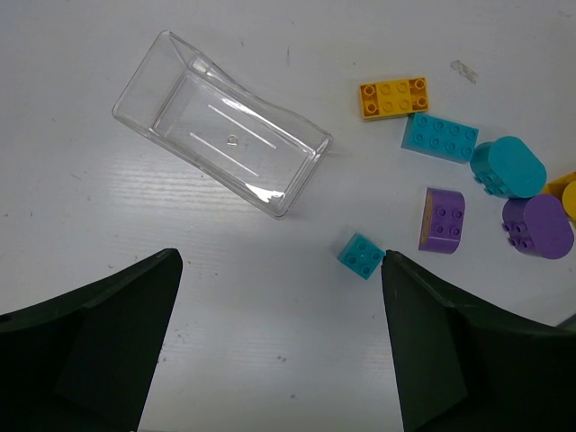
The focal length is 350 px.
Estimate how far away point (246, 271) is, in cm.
34.4
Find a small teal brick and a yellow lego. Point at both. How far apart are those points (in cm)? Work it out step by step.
Small teal brick: pixel (430, 135), depth ≈ 32.7 cm
Yellow lego: pixel (384, 99), depth ≈ 32.5 cm
Offset across the image ≈ 5.4 cm
Depth offset = 32.7 − 32.5 = 0.2 cm
Distance = √(offset across the image² + depth offset²) = √(5.4² + 0.2²) = 5.4 cm
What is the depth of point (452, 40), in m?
0.343
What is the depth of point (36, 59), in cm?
33.0
